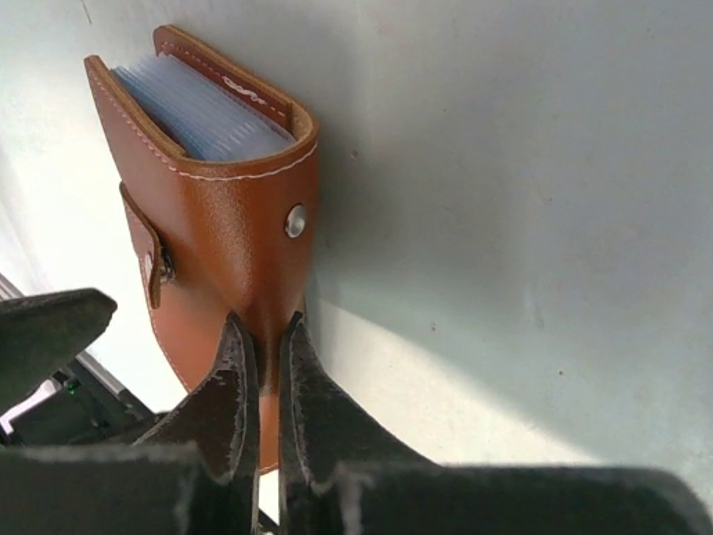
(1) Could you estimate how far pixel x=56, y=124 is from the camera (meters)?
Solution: The camera is 0.25 meters from pixel x=56, y=124.
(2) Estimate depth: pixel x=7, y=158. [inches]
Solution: The camera is 13 inches from pixel x=7, y=158.
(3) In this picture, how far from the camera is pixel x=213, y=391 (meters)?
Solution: That's 0.10 meters.
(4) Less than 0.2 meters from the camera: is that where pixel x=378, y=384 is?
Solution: yes
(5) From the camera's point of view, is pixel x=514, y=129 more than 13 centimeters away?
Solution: no
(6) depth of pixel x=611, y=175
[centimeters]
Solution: 9 centimeters or so.
